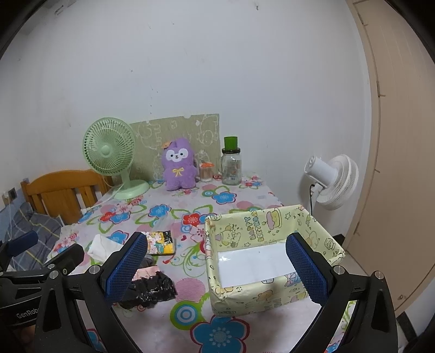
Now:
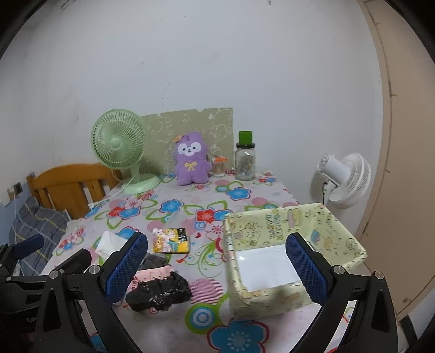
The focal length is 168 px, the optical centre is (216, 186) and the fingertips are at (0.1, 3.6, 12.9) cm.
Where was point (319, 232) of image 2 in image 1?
[300, 233]
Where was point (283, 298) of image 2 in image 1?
[257, 295]
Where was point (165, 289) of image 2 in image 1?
[150, 287]
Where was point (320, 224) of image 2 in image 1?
[300, 226]
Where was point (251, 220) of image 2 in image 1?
[231, 223]
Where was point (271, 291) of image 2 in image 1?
[243, 287]
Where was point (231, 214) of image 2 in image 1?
[211, 217]
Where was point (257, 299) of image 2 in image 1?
[230, 295]
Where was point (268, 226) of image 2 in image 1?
[247, 227]
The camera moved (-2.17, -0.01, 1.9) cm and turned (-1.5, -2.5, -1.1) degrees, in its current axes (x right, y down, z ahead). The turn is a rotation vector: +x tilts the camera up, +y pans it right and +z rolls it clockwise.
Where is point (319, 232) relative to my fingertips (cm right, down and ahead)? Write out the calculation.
Same point in image 1: (300, 233)
Lens distortion: too large to triangulate
Depth ≈ 27.1 cm
Right of the camera ≈ 20.0 cm
Down from the camera ≈ 9.1 cm
From the fingertips = (right, down, depth) - fingertips = (20.0, 9.1, 27.1) - (0.1, 3.6, 12.9) = (19.9, 5.5, 14.2) cm
If I closed now, would that point be between the fingertips? no
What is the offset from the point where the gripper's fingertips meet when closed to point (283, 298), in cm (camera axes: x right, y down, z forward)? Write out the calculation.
Same point in image 1: (257, 295)
Lens distortion: too large to triangulate
Depth ≈ 13.9 cm
Right of the camera ≈ 7.3 cm
Down from the camera ≈ 12.0 cm
From the fingertips = (right, down, depth) - fingertips = (7.3, 12.0, 13.9) - (0.1, 3.6, 12.9) = (7.2, 8.4, 1.0) cm
If I closed now, would that point be between the fingertips? no
